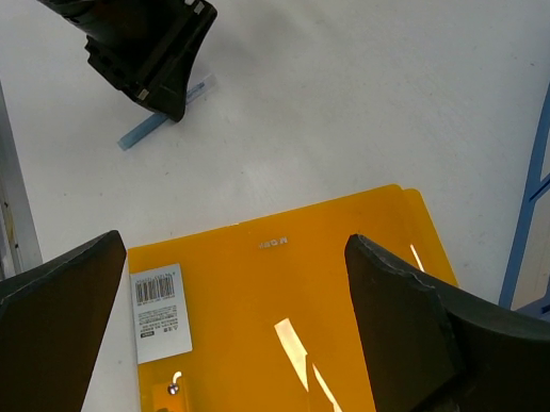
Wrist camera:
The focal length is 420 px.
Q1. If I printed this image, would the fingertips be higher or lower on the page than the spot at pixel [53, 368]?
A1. higher

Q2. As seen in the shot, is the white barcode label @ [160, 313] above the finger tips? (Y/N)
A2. N

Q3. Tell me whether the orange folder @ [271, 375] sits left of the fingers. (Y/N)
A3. N

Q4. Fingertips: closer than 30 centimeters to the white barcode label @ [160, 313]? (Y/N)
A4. Y

